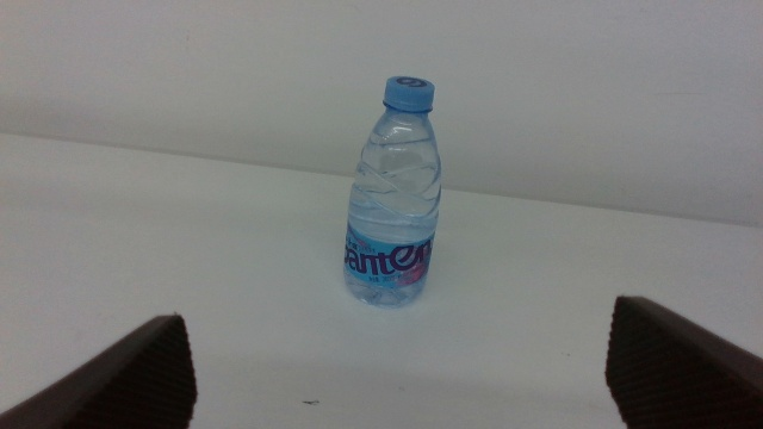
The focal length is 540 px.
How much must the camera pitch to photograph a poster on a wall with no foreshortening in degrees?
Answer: 29
